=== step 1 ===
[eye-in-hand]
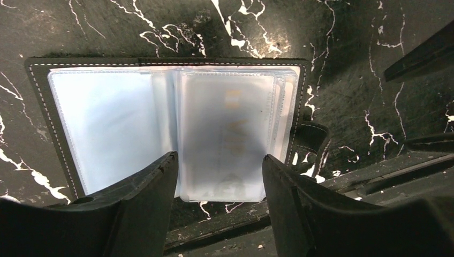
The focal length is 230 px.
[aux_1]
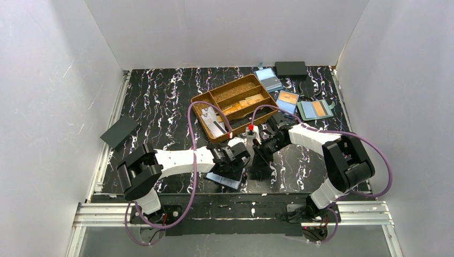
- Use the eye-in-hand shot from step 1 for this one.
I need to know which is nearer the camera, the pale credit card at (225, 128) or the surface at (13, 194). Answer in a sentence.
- In the comparison between the pale credit card at (225, 128) and the surface at (13, 194), the closer to the camera is the pale credit card at (225, 128).
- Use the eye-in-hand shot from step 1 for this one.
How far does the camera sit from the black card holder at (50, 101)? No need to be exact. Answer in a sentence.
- The depth at the black card holder at (50, 101) is 13 cm.
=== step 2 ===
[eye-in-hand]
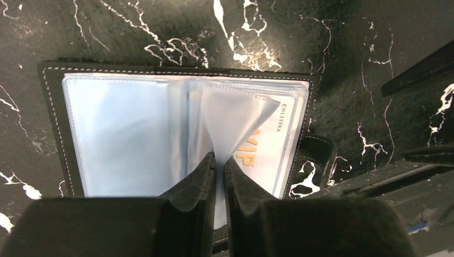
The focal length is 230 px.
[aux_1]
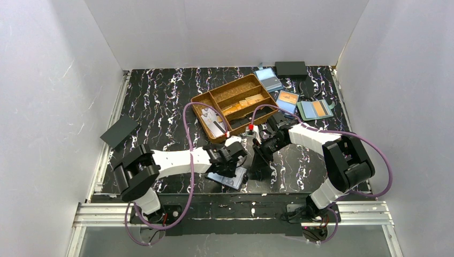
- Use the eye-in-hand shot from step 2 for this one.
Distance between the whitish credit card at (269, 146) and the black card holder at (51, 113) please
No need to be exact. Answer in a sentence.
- The distance separating the whitish credit card at (269, 146) and the black card holder at (51, 113) is roughly 14 cm.
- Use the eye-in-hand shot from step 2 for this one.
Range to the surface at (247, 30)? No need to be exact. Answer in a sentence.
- The range from the camera to the surface at (247, 30) is 13 cm.
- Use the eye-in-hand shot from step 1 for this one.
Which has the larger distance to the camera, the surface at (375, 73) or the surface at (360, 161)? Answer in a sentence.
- Of the surface at (375, 73) and the surface at (360, 161), the more distant from the viewpoint is the surface at (360, 161).
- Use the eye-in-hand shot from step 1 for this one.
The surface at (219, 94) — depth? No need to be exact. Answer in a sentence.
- The camera sees the surface at (219, 94) at a depth of 13 cm.
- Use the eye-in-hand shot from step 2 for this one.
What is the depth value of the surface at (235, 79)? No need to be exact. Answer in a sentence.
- In camera coordinates, the surface at (235, 79) has a depth of 14 cm.
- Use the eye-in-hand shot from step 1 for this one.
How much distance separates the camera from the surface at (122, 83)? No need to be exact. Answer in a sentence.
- Along the camera's viewing axis, the surface at (122, 83) is 13 cm out.
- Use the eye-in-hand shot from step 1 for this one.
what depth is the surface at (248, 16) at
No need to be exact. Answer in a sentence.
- In camera coordinates, the surface at (248, 16) has a depth of 13 cm.
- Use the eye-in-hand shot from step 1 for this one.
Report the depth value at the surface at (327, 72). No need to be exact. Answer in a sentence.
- The surface at (327, 72) lies at roughly 14 cm from the camera.
